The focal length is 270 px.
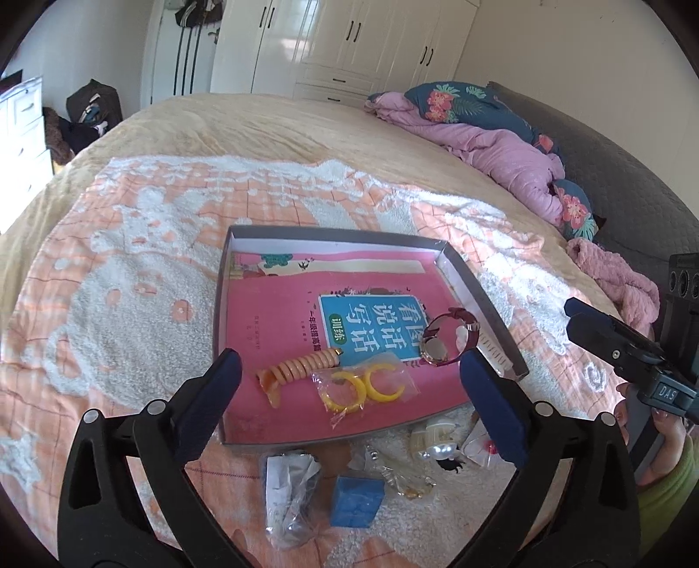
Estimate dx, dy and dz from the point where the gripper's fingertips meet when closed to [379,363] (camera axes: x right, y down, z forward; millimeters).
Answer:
(27, 41, 101)

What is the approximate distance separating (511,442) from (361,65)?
2804 millimetres

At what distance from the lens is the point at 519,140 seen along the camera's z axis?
0.925 meters

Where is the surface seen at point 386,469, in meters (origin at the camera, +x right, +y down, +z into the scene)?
(0.027, 0.138, 0.158)

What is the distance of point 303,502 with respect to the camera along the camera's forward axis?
0.126 meters

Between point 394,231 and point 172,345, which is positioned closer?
point 172,345

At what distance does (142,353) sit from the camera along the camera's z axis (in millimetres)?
179

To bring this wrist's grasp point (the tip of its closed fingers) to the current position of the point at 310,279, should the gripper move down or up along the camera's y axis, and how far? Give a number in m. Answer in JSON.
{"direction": "up", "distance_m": 0.034}

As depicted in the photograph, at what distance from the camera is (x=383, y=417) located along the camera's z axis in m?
0.203

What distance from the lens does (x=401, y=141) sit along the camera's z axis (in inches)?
40.24

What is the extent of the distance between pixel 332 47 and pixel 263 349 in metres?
2.657

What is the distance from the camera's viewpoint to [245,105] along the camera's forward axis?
3.090 ft

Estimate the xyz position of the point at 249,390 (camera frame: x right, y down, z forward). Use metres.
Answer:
(-0.081, 0.090, 0.194)

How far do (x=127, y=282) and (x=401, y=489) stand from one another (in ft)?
1.066

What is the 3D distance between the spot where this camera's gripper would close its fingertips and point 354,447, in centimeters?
11.1

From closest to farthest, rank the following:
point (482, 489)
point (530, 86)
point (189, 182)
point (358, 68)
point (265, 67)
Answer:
point (482, 489) < point (189, 182) < point (530, 86) < point (265, 67) < point (358, 68)

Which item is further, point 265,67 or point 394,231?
point 265,67

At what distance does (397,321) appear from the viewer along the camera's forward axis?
0.944 feet

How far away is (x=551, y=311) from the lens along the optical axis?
0.401m

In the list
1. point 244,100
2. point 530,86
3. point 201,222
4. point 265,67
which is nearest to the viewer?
point 201,222

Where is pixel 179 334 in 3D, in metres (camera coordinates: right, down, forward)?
(-0.156, 0.051, 0.208)

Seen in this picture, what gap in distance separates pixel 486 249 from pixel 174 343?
1.584ft

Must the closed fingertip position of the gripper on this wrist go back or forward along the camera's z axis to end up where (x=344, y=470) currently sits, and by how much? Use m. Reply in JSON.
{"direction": "forward", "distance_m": 0.036}

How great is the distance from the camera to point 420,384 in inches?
9.49

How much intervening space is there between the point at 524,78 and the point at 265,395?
8.757 ft

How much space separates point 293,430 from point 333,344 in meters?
0.092
